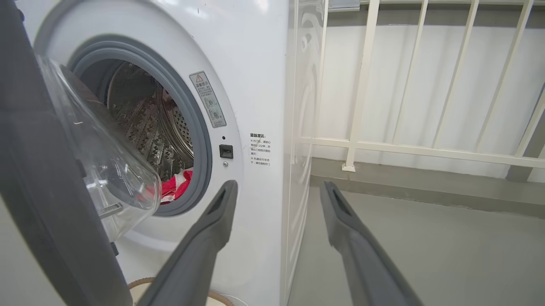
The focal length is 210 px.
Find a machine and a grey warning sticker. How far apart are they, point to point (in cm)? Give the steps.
Machine: at (220, 56), depth: about 26.5 cm
Grey warning sticker: at (199, 79), depth: about 30.5 cm
Offset in the image plane: about 4.2 cm
Depth offset = 30.5 - 26.5 = 4.0 cm
Total distance = sqrt(offset in the image plane^2 + depth offset^2) = sqrt(4.2^2 + 4.0^2) = 5.8 cm
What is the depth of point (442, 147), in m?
1.117
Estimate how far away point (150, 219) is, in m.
0.469
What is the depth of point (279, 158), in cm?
29.8
